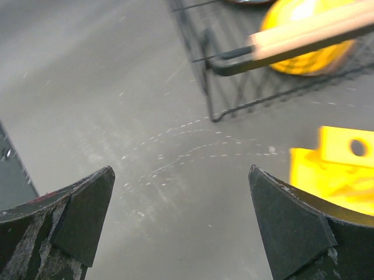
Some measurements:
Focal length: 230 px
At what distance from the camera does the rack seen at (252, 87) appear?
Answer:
~14.4 inches
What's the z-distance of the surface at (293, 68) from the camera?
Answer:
~12.8 inches
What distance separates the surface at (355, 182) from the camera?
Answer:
~10.6 inches
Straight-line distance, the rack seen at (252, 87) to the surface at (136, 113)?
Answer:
~7.6 inches
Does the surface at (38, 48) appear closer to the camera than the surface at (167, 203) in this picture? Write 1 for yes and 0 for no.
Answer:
0
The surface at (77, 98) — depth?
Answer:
~15.4 inches
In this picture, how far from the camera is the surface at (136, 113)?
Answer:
~14.6 inches
